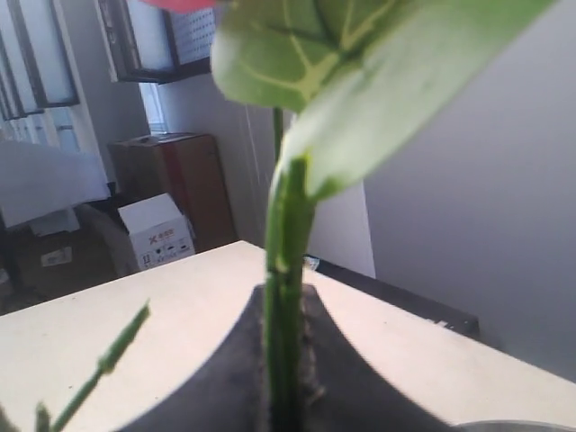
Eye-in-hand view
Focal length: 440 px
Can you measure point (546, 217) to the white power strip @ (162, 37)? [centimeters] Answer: Not found.
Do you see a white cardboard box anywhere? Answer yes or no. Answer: Yes.
